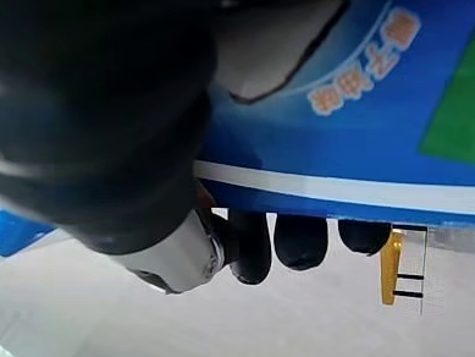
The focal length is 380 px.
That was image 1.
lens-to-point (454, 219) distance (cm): 8
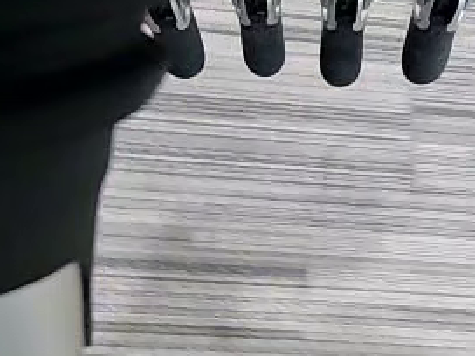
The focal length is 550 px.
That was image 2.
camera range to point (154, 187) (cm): 63
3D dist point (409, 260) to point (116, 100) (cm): 57
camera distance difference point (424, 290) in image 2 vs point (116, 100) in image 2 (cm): 51
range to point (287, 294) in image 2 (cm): 58
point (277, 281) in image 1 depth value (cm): 84
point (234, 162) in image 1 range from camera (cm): 10
